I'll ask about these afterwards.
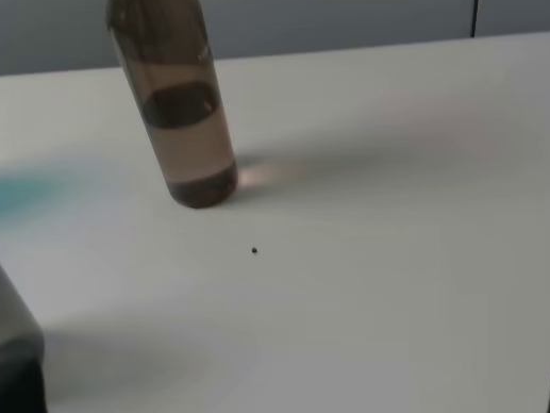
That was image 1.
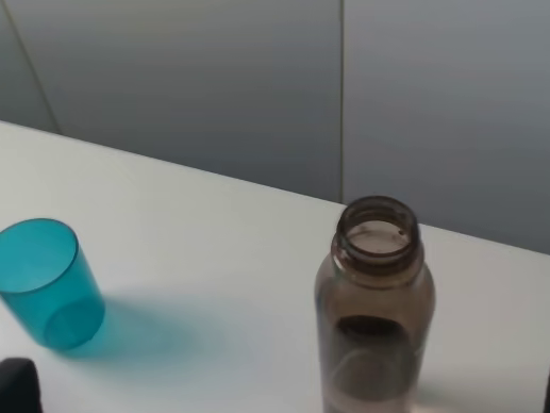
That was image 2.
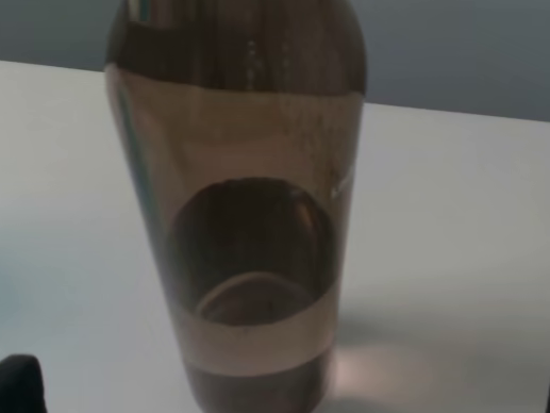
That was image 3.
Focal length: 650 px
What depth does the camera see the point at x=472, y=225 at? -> 36.2 centimeters
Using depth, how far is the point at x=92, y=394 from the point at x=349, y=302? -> 13.1 centimeters
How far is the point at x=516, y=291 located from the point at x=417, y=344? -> 6.3 centimeters
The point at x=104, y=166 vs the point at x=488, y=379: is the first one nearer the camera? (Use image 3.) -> No
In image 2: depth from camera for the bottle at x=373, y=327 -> 34.9 centimeters
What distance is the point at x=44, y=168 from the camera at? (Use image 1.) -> 60.9 centimeters
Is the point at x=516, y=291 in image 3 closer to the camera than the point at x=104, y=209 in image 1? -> Yes
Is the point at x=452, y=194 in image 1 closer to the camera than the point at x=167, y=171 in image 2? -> Yes
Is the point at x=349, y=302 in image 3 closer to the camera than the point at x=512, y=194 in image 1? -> Yes
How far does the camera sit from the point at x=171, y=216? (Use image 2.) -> 62.8 centimeters
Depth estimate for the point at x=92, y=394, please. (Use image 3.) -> 29.8 centimeters
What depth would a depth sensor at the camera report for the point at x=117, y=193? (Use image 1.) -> 57.6 centimeters
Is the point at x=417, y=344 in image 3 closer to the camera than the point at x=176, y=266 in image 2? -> Yes
